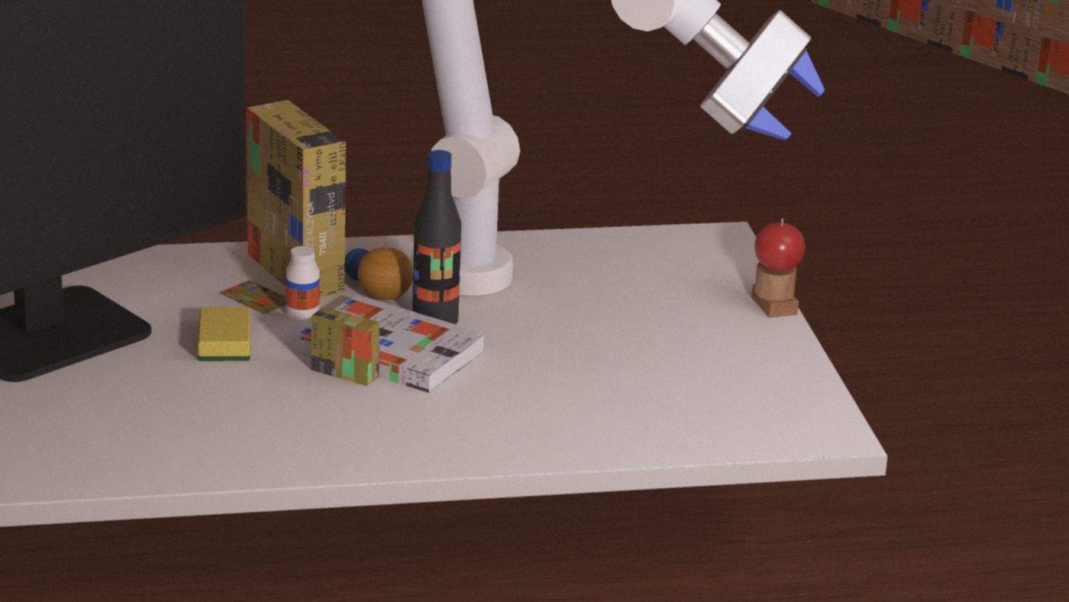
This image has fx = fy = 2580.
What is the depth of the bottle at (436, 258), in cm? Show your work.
Actual size: about 22.2 cm
Edge pixels: (435, 318), (440, 150)
Size in the image = sqrt((440 - 435)^2 + (318 - 150)^2) = 168 px
Depth = focal length * actual size / size in the image = 2580 * 22.2 / 168 = 340.9 cm
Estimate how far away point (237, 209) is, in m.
3.38
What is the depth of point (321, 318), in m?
3.15
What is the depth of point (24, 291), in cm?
320.2
